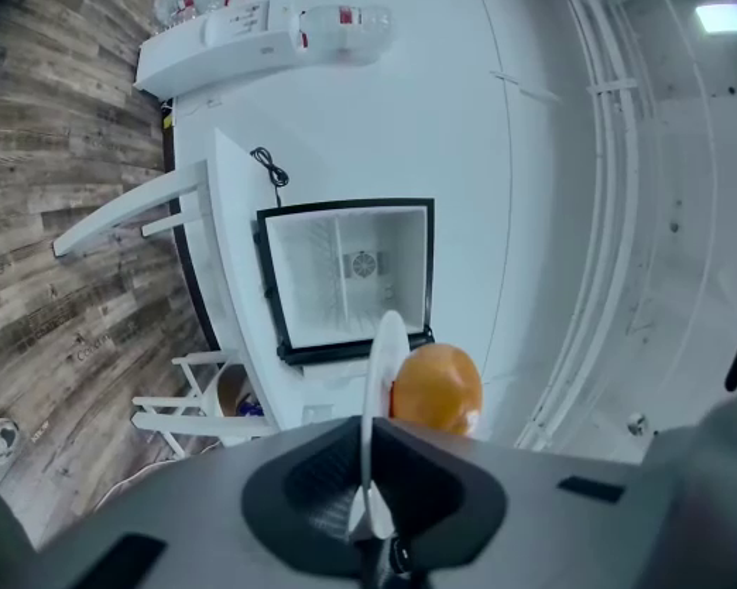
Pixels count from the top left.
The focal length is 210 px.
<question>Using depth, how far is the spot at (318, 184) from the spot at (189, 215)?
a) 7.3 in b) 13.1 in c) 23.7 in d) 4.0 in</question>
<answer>c</answer>
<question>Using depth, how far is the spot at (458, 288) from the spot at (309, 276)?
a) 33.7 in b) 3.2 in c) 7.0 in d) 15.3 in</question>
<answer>a</answer>
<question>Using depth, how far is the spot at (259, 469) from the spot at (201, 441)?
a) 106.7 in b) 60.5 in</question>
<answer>b</answer>
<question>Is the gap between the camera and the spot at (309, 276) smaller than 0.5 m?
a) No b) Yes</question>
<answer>a</answer>
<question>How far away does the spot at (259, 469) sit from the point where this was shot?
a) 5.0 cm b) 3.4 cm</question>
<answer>a</answer>
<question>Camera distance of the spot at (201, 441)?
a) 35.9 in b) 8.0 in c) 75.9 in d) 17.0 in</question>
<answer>a</answer>
